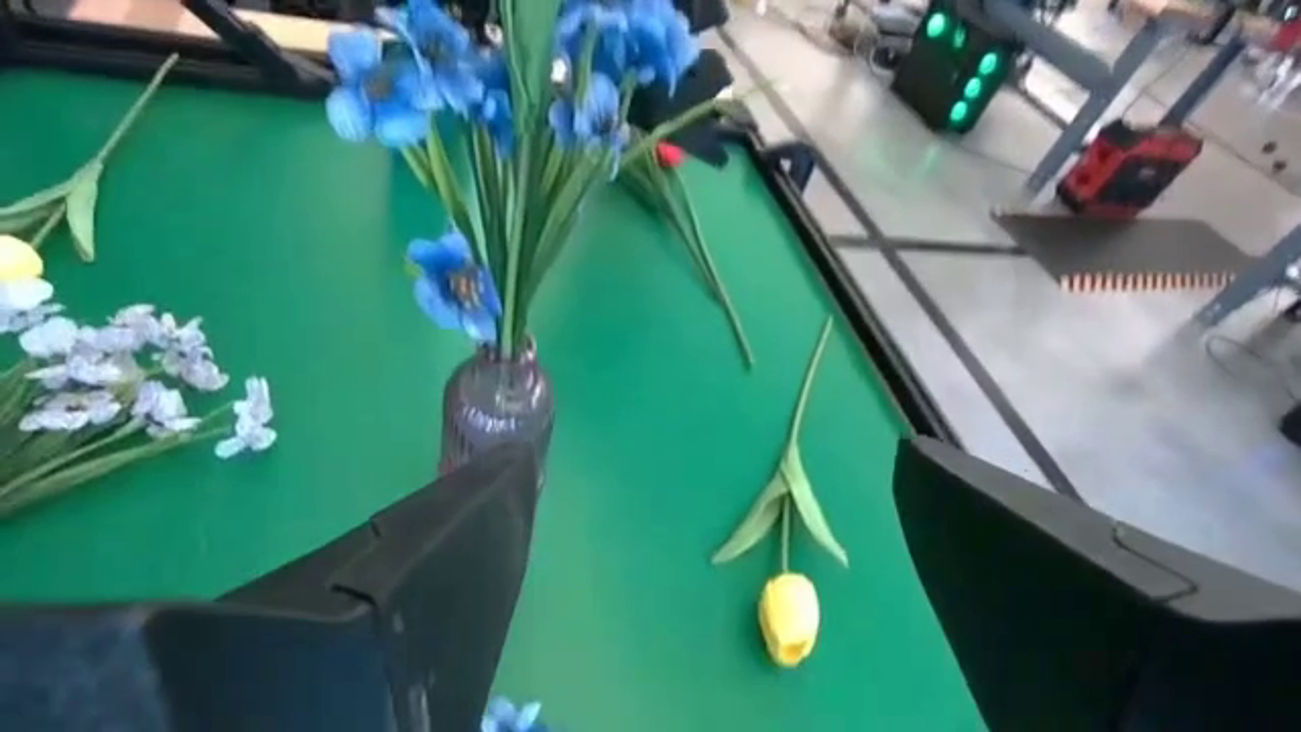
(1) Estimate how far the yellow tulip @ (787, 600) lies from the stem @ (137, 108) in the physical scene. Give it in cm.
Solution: Around 65.2 centimetres
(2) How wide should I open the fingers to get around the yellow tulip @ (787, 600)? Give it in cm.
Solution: Around 3.3 centimetres
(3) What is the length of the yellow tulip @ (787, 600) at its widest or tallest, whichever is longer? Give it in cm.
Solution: Around 4.9 centimetres
